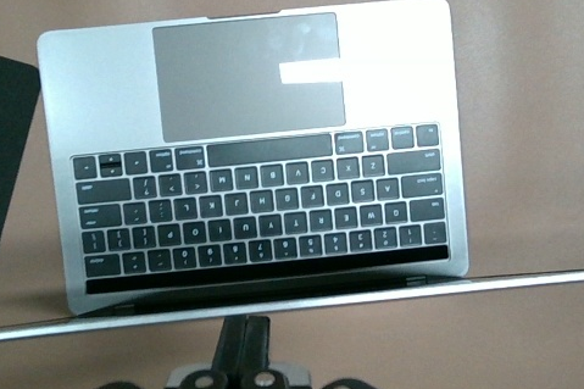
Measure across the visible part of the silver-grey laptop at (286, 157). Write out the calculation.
Actual span ≈ 30.2 cm
Edge pixels: (54, 179), (459, 142)
Span in pixels = √((459 − 54)² + (179 − 142)²) = 407 px
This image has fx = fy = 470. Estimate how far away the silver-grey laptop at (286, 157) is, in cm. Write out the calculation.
Depth = focal length × actual span ÷ span in pixels = 470 × 30.2 ÷ 407 = 34.9 cm
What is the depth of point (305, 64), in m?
0.35
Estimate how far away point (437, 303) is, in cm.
36.2
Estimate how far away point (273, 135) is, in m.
0.35
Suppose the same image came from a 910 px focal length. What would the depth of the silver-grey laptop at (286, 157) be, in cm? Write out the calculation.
Depth = focal length × actual span ÷ span in pixels = 910 × 30.2 ÷ 407 = 67.5 cm
